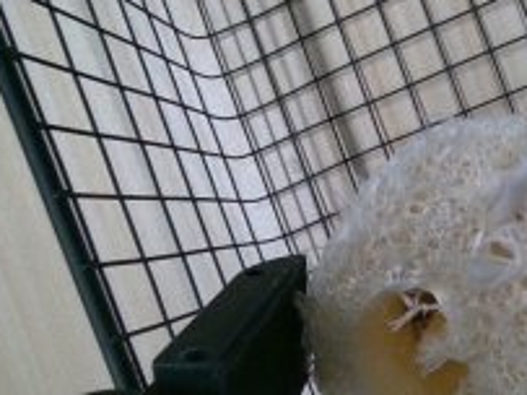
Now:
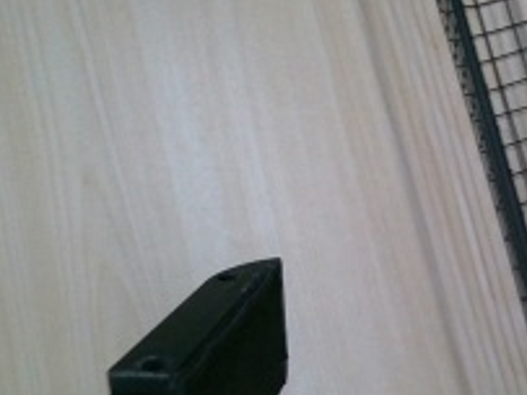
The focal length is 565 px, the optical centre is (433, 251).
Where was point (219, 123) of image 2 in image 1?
out of view
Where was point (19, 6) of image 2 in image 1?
out of view
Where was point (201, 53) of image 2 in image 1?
out of view
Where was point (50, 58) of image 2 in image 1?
out of view
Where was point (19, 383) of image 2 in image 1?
out of view
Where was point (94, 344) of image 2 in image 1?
out of view
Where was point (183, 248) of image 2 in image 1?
out of view
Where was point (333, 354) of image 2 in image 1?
out of view
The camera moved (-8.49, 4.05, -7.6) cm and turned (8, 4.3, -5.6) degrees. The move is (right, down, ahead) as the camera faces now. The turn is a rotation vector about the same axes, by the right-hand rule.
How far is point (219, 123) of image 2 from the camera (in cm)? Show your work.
Same point in image 1: out of view, so can't triangulate
Estimated depth ≈ 25.2 cm
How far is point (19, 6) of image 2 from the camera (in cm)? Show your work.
Same point in image 1: out of view, so can't triangulate
Estimated depth ≈ 26.1 cm
